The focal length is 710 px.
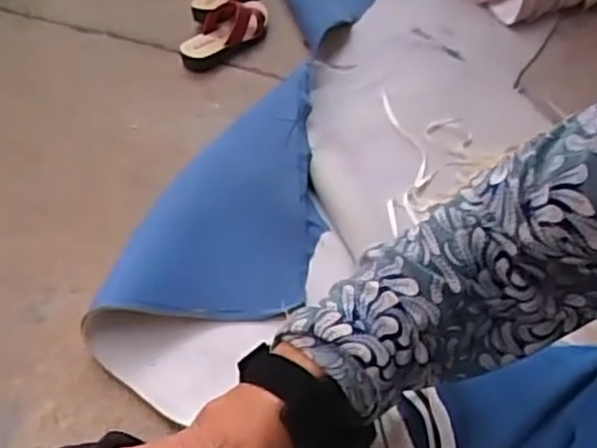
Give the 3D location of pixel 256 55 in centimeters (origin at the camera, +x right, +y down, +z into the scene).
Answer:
(-8.3, -33.1, 140.4)

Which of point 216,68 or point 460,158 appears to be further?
point 216,68

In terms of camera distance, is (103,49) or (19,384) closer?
(19,384)

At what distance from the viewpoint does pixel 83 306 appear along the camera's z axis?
3.244 ft

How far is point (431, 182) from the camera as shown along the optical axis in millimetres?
1138

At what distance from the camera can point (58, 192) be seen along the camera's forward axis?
112.8cm

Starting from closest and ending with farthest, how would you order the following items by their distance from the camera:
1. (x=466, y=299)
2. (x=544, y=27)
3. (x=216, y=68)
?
(x=466, y=299)
(x=216, y=68)
(x=544, y=27)

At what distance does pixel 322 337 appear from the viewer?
37.1 cm

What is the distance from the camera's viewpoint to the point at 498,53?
143.1 centimetres

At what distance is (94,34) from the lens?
1.47 m

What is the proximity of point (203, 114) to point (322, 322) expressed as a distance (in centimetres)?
97.7

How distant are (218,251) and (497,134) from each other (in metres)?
0.56

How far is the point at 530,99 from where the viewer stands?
52.74 inches

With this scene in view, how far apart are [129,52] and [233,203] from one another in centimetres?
54.8

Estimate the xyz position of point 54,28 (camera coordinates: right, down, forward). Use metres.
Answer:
(-0.503, -0.404, 1.457)

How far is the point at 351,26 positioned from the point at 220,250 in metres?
0.67

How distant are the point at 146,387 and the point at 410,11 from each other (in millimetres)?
1012

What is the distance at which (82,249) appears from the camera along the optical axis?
1.06 meters

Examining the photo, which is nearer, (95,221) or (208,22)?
(95,221)

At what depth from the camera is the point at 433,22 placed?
1501mm

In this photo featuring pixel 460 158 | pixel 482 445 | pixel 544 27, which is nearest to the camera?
pixel 482 445

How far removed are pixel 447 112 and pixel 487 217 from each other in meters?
0.93

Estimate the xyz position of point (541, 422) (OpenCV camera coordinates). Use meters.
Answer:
(0.151, 0.124, 0.449)
